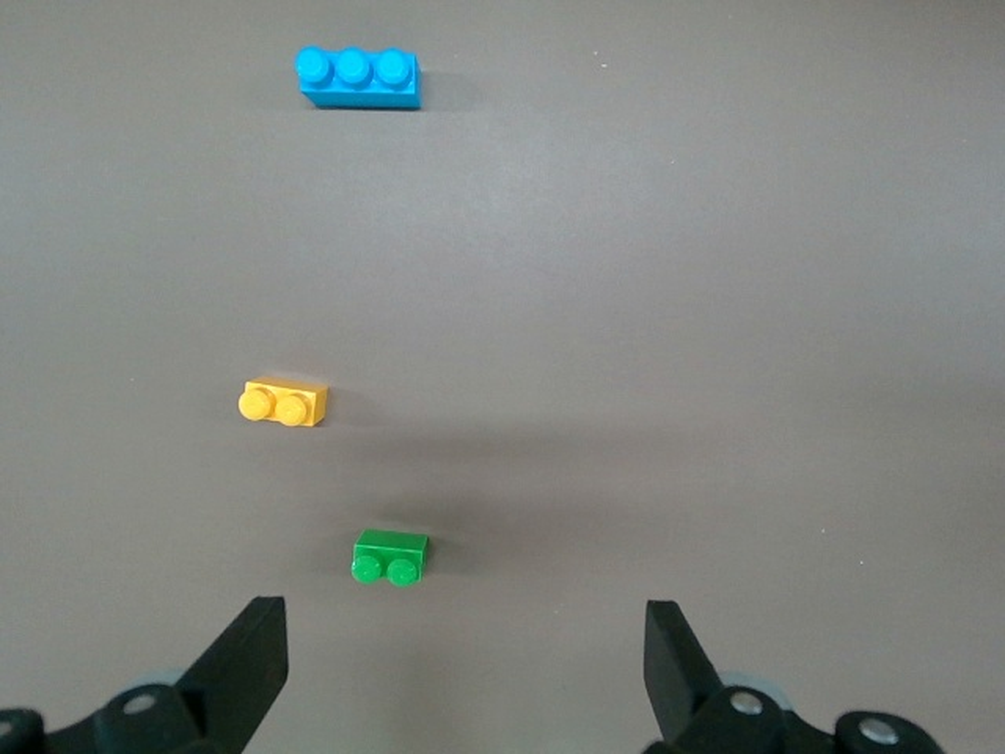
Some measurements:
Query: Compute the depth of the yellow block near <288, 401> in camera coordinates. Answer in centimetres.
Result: 52.2 cm or so.
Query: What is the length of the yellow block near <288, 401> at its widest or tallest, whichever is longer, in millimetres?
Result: Around 68 mm long.
